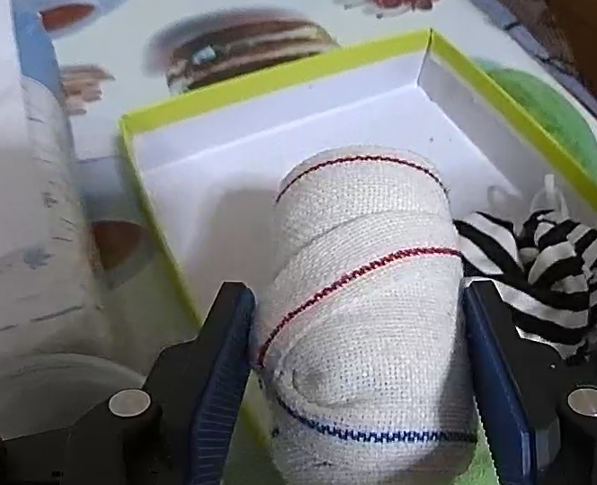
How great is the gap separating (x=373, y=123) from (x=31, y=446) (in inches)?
8.11

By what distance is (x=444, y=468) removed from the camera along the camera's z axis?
92 millimetres

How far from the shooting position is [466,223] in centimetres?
16.3

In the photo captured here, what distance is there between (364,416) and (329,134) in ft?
0.55

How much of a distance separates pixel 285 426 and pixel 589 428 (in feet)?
0.17

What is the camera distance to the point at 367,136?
0.24 meters

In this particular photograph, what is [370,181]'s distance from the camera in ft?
0.39

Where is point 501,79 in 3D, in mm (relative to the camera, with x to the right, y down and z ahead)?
(109, -86, 274)

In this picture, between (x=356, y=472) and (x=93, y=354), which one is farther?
(x=93, y=354)

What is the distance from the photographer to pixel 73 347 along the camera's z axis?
0.13 metres

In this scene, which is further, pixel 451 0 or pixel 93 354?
pixel 451 0

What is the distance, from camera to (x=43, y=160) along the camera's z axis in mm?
142

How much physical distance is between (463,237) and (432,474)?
8.7 centimetres

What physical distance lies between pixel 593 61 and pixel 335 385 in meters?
1.02

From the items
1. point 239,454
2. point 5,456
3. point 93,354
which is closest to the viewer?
point 5,456

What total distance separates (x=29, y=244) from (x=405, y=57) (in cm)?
19.6

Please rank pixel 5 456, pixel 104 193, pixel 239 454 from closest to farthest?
pixel 5 456 < pixel 239 454 < pixel 104 193

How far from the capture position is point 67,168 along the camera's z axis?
15.6 centimetres

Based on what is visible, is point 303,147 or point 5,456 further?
point 303,147

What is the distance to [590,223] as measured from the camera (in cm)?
19.9

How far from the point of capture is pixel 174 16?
0.29 metres

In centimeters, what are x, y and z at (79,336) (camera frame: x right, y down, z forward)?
(-5.3, 2.4, 12.7)

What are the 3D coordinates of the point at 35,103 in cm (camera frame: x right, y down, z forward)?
(-8.2, -3.9, 15.4)
